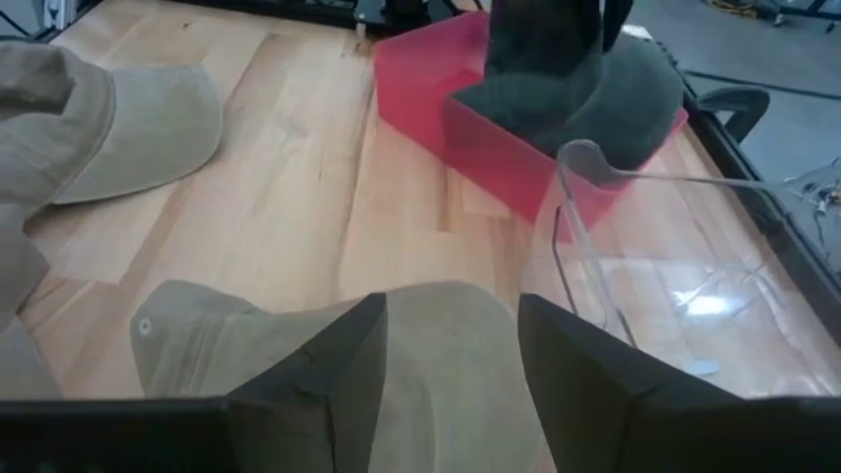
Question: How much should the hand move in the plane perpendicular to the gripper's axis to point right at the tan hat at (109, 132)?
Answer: Left: 23.1 centimetres, up: 2.2 centimetres.

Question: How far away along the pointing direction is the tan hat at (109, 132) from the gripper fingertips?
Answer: 21.2 centimetres.

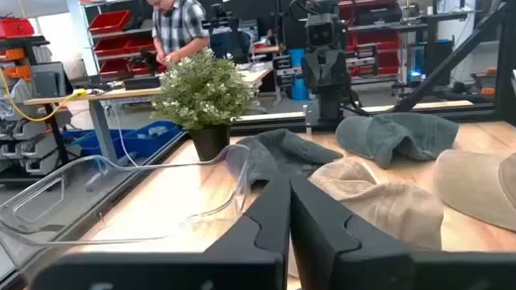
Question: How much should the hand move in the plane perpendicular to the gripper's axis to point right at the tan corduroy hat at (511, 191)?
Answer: Right: 28.4 centimetres, down: 13.3 centimetres.

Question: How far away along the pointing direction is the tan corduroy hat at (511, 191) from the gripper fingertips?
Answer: 23.3 centimetres.

